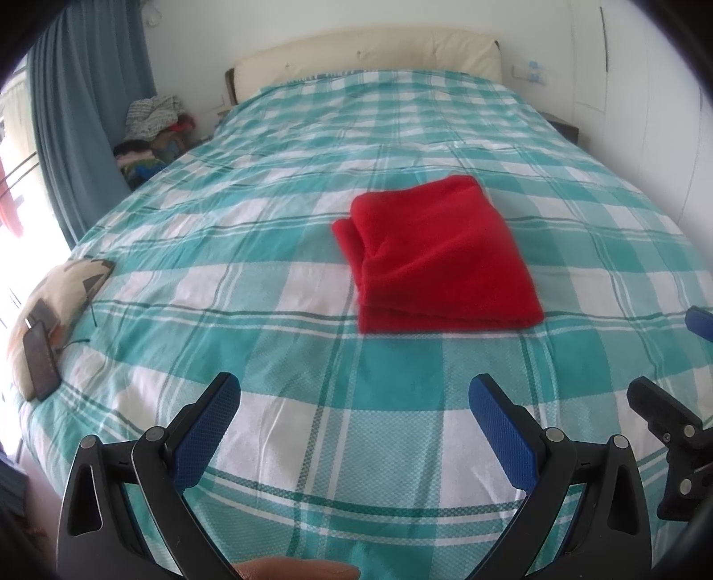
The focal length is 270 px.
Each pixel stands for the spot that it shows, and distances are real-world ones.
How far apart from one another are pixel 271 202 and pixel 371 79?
3.598 ft

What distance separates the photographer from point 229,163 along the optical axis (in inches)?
28.01

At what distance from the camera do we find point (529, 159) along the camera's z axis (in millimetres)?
482

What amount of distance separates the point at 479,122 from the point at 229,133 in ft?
3.841

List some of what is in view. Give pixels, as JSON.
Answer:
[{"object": "phone", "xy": [40, 359]}]

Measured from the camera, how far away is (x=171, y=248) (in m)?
0.417

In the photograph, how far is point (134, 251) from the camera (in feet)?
1.479

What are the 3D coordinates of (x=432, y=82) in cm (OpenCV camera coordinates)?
(39.2, -105.5, 102.0)

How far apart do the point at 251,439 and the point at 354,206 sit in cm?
28.5

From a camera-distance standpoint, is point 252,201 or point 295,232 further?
point 252,201

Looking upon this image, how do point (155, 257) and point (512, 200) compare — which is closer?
point (512, 200)

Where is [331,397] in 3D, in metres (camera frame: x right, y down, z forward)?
(-0.017, 0.081, 0.212)

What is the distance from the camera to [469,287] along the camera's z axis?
9.02 inches

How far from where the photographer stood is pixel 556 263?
0.269 metres

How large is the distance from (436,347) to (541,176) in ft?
1.505

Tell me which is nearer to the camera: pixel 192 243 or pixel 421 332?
pixel 421 332

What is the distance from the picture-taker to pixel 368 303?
234 mm

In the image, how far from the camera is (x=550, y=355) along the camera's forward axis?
19.6cm
